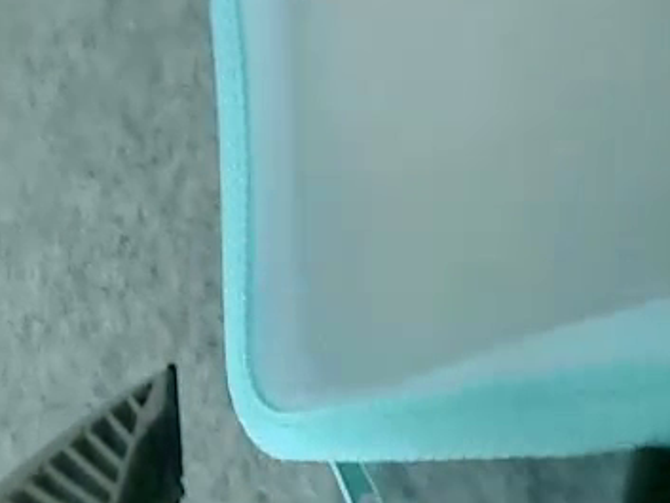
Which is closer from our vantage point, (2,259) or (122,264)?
(122,264)

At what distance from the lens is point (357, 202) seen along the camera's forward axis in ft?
0.603

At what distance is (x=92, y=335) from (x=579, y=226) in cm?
16.3

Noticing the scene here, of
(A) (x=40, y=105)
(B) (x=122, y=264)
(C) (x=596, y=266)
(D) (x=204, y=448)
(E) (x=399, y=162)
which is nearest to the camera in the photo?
(C) (x=596, y=266)

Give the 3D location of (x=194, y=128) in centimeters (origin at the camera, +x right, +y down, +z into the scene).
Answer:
(-3.9, -3.4, 23.6)

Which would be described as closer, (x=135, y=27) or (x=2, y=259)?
(x=135, y=27)

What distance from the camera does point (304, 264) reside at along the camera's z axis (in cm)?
18.7

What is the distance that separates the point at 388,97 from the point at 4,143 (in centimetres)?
18.8

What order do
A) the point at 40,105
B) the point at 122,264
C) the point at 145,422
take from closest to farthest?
the point at 145,422, the point at 122,264, the point at 40,105

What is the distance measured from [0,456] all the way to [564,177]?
226 millimetres

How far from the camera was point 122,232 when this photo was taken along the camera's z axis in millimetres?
255

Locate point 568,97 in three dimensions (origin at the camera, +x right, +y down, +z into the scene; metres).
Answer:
(0.041, -0.027, 0.157)

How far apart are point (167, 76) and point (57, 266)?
7.9 cm

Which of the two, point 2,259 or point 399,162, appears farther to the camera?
point 2,259

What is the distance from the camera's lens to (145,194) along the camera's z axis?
24.9cm

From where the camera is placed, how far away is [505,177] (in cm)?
16.3

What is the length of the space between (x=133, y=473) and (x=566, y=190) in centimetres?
9.1

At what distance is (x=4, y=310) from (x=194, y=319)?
0.110m

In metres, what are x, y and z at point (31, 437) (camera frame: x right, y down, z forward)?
(-0.102, 0.063, 0.281)

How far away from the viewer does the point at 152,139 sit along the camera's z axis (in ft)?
0.814

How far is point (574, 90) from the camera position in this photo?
0.156 metres

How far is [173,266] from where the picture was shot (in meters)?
0.236

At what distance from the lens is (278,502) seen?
19.5 centimetres
